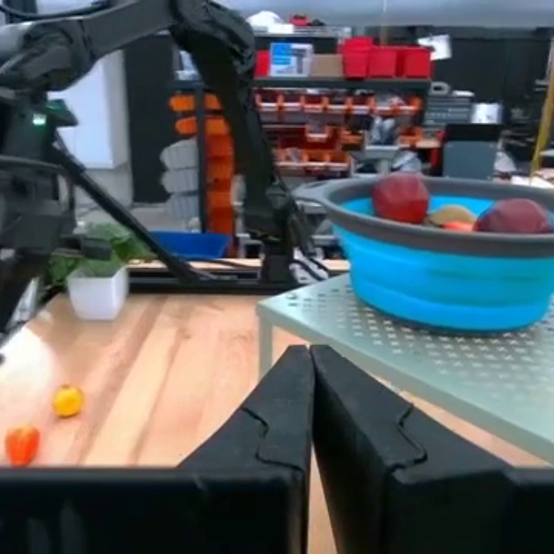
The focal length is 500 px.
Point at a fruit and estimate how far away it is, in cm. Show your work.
Location: (400, 194)
Edge pixels: (373, 198), (428, 198)
Size in the image = 428 - 373 = 55 px
True size ≈ 4.4 cm
Distance from the camera = focal length × true size / size in the image = 500 × 4.4 / 55 = 40.0 cm
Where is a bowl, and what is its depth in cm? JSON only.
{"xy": [456, 282], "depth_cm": 29.8}
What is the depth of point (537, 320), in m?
0.33
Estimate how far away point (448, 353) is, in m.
0.31
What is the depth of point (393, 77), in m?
2.24
